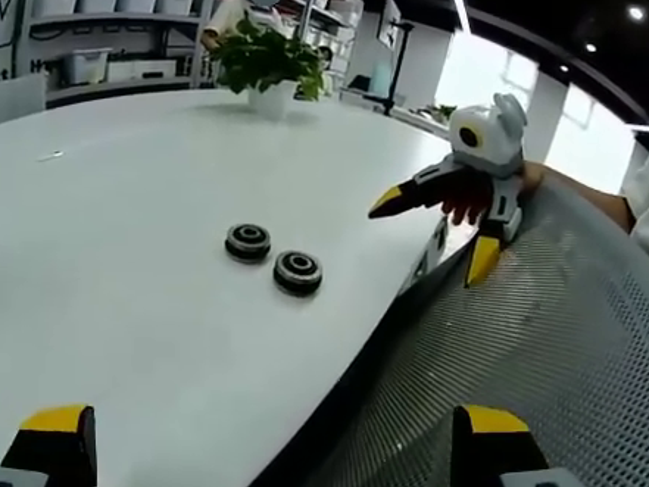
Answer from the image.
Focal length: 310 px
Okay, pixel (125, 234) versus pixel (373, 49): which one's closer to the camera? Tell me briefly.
Looks like pixel (125, 234).
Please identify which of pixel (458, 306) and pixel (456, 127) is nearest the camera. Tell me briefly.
Pixel (458, 306), I think.
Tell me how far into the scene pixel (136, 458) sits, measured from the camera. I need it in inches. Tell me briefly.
It's 4.4 in away.
